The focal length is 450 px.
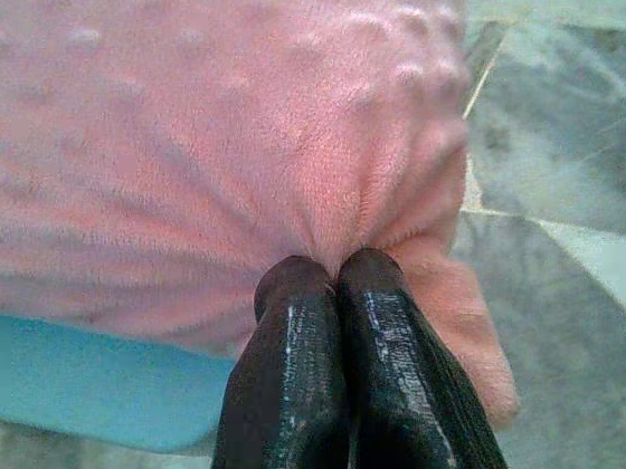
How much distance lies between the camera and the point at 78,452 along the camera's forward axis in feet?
1.432

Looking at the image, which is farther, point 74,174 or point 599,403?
point 599,403

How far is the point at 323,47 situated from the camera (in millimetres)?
110

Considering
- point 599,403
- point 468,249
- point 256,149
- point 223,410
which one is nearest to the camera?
point 223,410

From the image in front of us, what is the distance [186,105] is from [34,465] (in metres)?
0.484

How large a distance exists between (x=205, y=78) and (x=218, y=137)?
1.7cm

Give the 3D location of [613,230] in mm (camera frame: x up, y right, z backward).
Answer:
(4, 332, -509)

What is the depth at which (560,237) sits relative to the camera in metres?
0.510

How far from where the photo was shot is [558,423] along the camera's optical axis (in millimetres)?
424

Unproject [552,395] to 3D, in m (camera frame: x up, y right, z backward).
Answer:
(-0.155, 0.229, -0.436)

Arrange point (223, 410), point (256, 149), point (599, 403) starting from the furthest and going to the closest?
point (599, 403) → point (256, 149) → point (223, 410)

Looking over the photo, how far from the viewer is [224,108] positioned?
0.353 feet

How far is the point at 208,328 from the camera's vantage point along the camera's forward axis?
117mm

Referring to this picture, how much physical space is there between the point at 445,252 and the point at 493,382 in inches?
1.36

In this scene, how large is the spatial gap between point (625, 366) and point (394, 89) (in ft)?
1.540

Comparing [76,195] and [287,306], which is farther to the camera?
[76,195]

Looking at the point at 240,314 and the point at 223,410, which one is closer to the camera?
the point at 223,410

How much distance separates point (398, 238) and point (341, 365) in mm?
49

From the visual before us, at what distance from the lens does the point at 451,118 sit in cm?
12.1

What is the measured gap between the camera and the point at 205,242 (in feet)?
0.350

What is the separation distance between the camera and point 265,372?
6.0 cm

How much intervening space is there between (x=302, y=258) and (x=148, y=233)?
0.043 m

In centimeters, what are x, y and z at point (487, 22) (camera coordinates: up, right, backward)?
(31.1, 25.7, -67.5)
